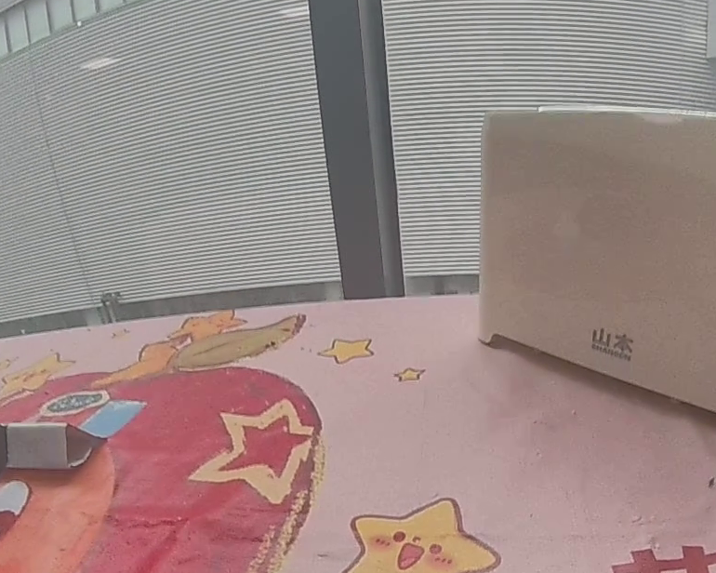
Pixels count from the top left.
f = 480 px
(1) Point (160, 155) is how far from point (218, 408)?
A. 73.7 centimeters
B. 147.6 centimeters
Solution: A.
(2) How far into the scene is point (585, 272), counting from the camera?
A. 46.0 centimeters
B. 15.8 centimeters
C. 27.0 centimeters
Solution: C.
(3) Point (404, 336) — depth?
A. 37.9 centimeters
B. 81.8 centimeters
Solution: A.
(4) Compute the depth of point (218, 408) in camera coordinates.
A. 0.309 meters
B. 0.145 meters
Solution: A.
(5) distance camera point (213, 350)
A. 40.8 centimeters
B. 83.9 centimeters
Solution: A.
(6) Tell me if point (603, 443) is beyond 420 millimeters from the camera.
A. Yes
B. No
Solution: B.
